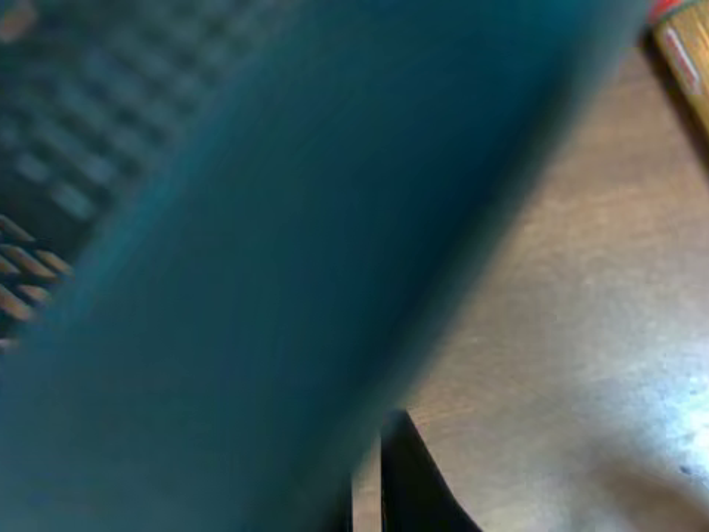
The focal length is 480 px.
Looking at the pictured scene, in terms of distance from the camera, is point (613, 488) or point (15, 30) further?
point (15, 30)

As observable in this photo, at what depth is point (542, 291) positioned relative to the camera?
0.301 m

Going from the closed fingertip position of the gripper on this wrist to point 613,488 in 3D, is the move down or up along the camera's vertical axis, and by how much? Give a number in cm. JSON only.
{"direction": "down", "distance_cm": 10.0}

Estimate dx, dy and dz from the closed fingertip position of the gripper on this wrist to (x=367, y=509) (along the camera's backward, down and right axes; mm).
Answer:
(-182, 107, 3)

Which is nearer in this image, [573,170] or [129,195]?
[129,195]

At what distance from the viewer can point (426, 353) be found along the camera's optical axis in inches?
11.53

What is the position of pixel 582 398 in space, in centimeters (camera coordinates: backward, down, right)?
(-28.8, 8.2, 14.2)

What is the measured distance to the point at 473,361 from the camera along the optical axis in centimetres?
29.3

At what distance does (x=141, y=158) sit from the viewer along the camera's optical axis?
0.295 meters

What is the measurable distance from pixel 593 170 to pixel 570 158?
1.7 cm

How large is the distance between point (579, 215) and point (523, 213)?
0.125ft

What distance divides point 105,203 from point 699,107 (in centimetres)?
38.7

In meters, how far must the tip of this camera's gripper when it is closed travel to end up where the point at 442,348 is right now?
0.206

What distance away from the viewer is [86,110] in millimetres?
301

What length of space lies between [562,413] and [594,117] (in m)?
0.202

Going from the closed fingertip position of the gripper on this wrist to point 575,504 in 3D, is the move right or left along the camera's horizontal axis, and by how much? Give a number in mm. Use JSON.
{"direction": "right", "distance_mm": 127}

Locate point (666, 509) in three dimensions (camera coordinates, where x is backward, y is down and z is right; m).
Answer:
(-0.275, 0.147, 0.189)

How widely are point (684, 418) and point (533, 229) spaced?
15.0 cm

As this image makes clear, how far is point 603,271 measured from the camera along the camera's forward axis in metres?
0.303

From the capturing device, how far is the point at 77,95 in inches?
11.90

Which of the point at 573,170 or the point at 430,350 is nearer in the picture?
the point at 430,350

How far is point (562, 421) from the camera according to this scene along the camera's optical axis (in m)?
0.285

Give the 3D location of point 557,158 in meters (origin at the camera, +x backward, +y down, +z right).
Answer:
(-0.319, -0.073, 0.139)

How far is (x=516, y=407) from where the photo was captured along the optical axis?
287 millimetres

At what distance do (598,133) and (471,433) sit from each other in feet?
0.722
